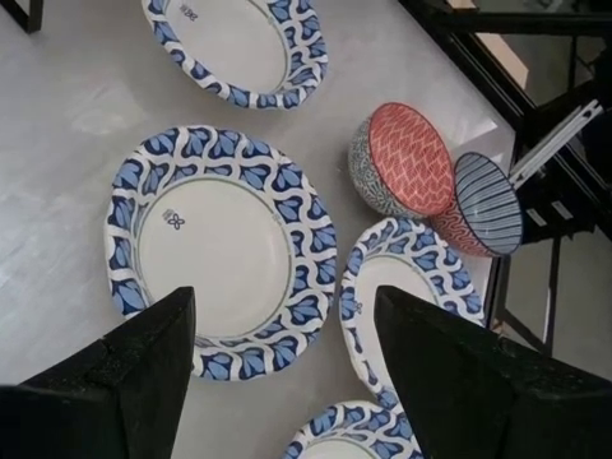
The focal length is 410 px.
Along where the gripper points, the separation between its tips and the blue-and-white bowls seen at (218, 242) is 0.217 metres.
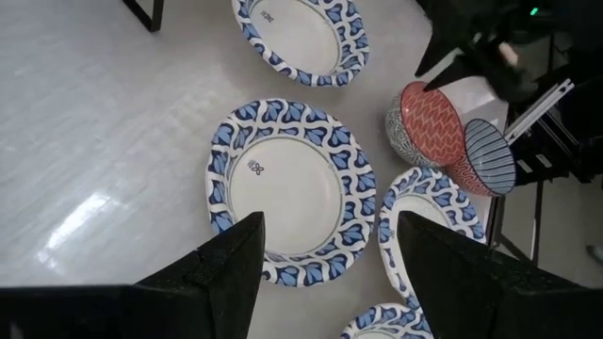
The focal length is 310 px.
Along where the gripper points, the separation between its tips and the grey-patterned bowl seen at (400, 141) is 0.283 metres.
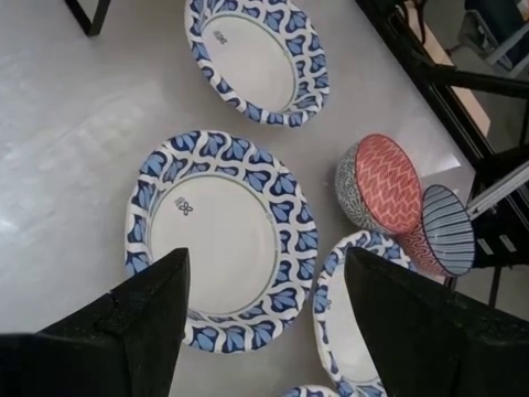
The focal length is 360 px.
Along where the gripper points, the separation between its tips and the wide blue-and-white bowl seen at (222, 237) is 0.212 metres.
